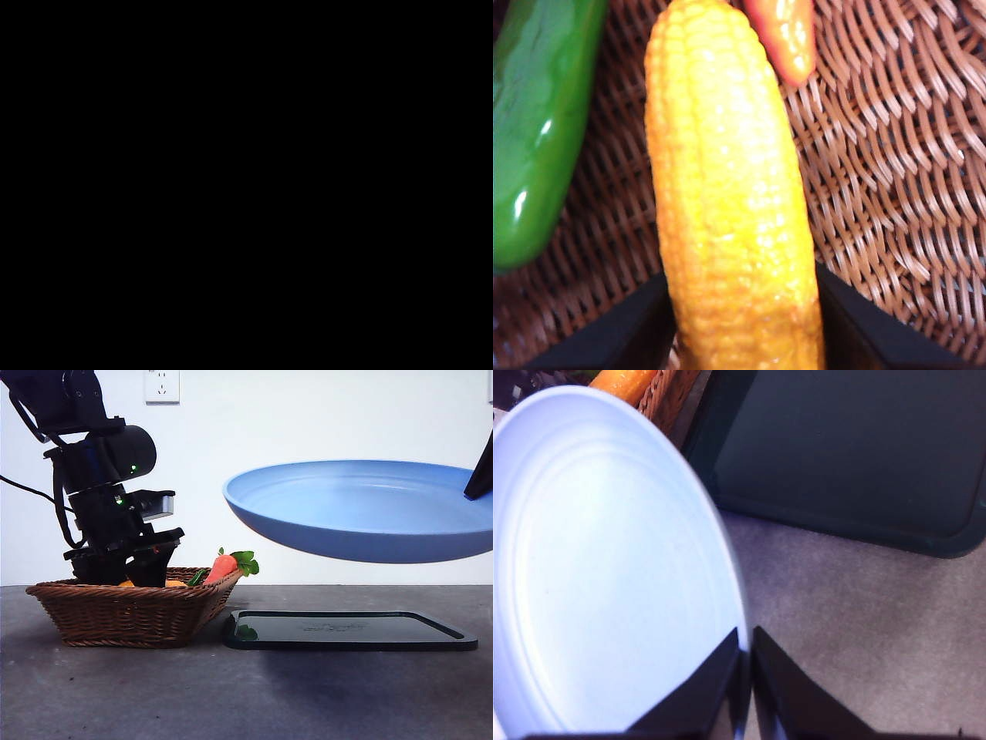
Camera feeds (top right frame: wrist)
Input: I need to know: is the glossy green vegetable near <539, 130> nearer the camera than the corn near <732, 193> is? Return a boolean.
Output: False
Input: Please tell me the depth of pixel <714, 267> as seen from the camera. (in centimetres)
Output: 8 cm.
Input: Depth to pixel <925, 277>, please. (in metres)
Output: 0.14 m.
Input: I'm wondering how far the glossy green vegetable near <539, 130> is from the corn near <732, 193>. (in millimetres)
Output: 63 mm.
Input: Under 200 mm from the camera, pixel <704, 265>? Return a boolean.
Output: True
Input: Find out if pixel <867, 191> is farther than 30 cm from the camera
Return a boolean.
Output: False
